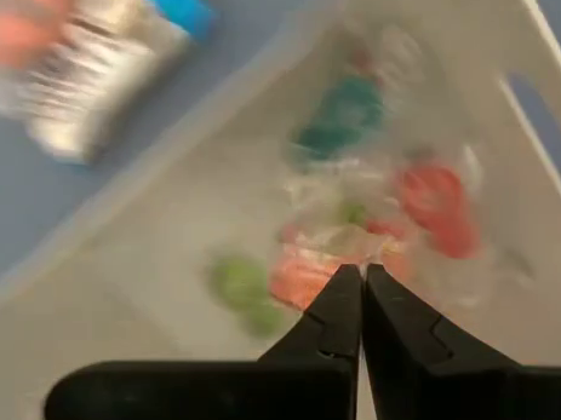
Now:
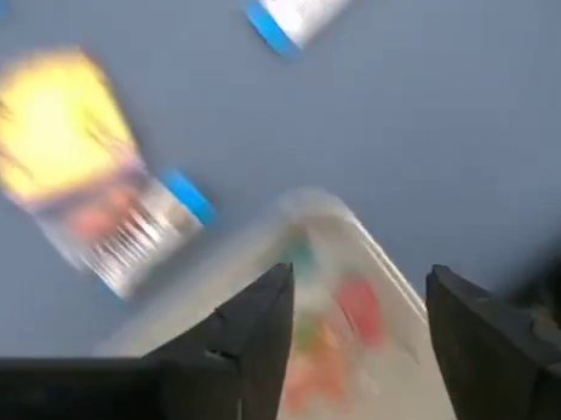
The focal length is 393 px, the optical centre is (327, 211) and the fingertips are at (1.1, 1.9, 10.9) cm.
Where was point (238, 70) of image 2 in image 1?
out of view
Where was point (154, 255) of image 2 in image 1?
[112, 94]
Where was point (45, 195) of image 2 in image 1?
out of view
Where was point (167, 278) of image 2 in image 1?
[130, 137]
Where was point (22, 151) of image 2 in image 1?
out of view
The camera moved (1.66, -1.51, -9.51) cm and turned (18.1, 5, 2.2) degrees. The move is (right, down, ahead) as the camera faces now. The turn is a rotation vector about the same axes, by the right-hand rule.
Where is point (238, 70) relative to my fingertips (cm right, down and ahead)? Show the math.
In image 1: out of view, so can't triangulate
Depth ≈ 25.0 cm
Right of the camera = (x − centre x) × depth / focal length = (238 − 327) × 25.0 / 393 = -5.7 cm
Down from the camera = (y − centre y) × depth / focal length = (70 − 211) × 25.0 / 393 = -9.0 cm
Offset = (right, down, depth) − fingertips = (-5.7, -9.0, 25.0) − (1.1, 1.9, 10.9) = (-6.8, -10.9, 14.1) cm
Would closing now pinch that exact spot? no
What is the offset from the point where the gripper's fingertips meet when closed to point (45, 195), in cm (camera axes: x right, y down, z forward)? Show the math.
In image 1: out of view, so can't triangulate
Depth ≈ 23.9 cm
Right of the camera ≈ -17.4 cm
Down from the camera ≈ -1.0 cm
Offset = (right, down, depth) − fingertips = (-17.4, -1.0, 23.9) − (1.1, 1.9, 10.9) = (-18.5, -2.9, 13.0) cm
Would closing now pinch that exact spot? no
